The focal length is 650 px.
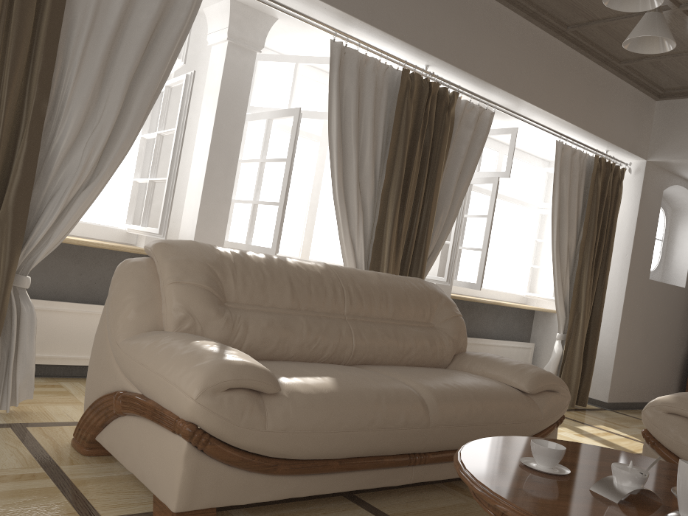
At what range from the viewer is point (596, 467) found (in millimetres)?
2144

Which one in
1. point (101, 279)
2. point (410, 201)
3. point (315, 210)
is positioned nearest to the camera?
point (101, 279)

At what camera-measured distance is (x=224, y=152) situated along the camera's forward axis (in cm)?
386

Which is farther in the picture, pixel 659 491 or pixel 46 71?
pixel 46 71

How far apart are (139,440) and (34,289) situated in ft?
5.89

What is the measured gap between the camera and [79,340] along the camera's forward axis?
12.1 ft

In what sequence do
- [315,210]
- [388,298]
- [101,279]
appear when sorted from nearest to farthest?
[388,298] → [101,279] → [315,210]

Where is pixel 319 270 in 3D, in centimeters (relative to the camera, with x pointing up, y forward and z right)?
(-6, 312, -12)

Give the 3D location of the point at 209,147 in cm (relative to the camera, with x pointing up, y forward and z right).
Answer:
(64, 381, -79)

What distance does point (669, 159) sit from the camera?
5845 mm

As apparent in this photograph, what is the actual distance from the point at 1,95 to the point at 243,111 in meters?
1.47

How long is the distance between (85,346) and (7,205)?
119 centimetres

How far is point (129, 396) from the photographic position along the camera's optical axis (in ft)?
7.48

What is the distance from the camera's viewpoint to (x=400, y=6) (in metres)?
3.92

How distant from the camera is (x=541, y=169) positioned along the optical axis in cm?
672

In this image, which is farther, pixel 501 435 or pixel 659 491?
pixel 501 435

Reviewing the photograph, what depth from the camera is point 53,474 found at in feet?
7.62

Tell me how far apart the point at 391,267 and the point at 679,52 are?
288cm

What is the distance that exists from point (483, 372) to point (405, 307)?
1.66 feet

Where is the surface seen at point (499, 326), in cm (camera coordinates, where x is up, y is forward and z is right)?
(-66, 633, 150)

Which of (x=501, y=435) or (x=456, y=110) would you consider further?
(x=456, y=110)

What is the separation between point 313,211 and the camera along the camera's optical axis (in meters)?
4.92

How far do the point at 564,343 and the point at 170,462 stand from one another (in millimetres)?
4499
